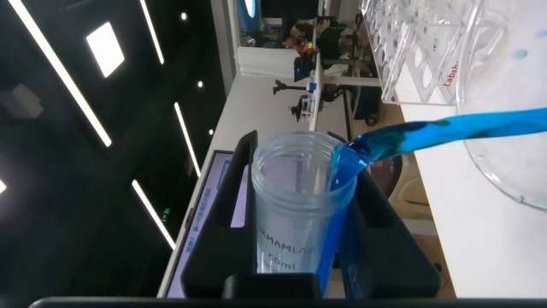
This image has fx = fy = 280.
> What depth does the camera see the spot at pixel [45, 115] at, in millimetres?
2886 millimetres
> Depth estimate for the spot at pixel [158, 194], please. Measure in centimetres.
484.4 centimetres
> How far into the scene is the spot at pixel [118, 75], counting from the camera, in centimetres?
376.1 centimetres
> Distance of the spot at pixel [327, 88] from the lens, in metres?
3.195 metres
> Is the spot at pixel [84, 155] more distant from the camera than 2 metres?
Yes
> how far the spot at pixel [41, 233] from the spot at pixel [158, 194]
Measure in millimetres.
1931 millimetres
